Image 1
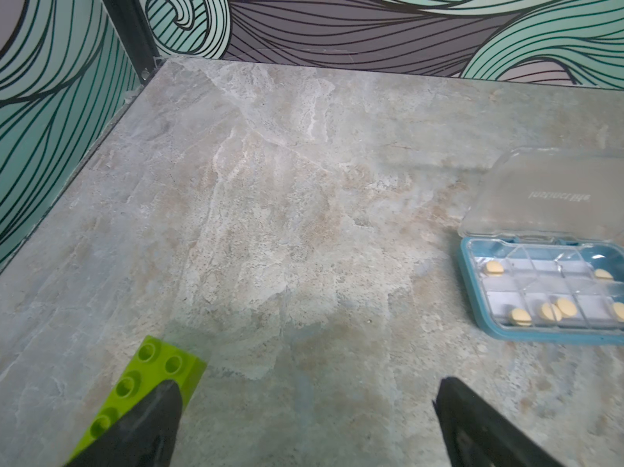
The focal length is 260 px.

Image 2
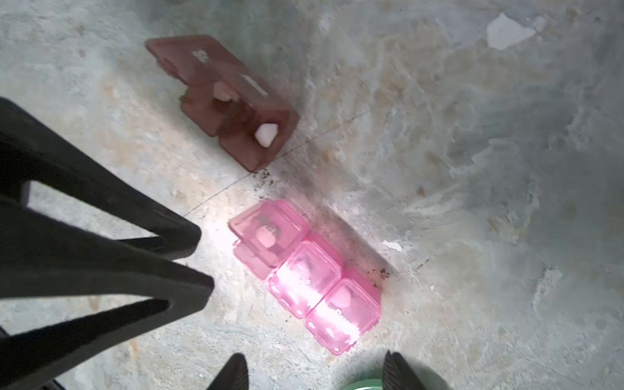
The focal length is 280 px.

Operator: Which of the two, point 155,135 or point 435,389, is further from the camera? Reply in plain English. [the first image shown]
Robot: Point 155,135, I'd say.
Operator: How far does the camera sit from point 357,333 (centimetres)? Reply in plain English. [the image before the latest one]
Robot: About 16.3 centimeters.
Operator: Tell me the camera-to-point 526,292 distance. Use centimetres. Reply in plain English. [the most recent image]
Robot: Looks like 15.3 centimeters.
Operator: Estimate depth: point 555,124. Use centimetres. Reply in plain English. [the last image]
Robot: Around 14.1 centimeters.
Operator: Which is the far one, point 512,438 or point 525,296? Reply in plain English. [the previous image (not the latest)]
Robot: Point 525,296, it's more distant.
